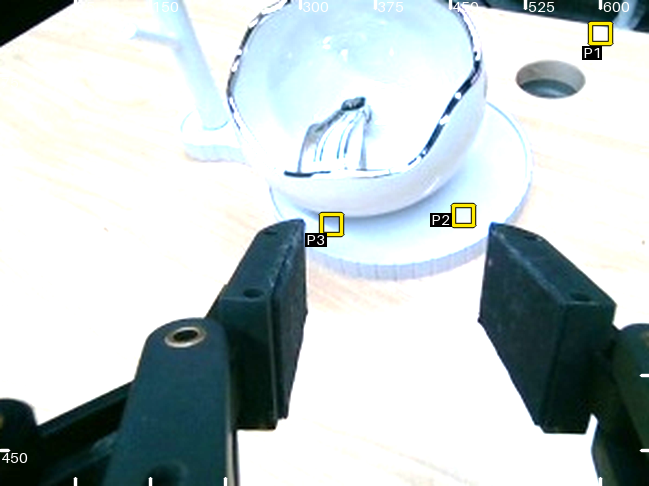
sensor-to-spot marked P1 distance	36.9 centimeters
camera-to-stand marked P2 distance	26.5 centimeters
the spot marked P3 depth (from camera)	27.9 centimeters
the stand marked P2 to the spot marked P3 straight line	7.7 centimeters
